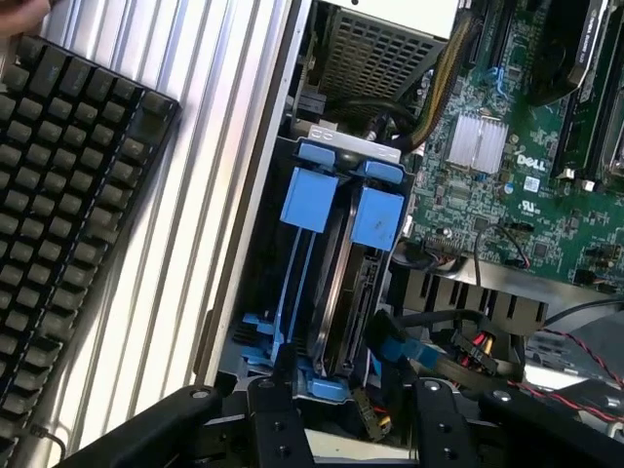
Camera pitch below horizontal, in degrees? 85
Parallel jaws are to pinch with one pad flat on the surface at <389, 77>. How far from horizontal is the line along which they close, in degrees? 0
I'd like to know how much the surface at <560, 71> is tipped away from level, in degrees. 89
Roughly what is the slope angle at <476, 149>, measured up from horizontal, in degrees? 2
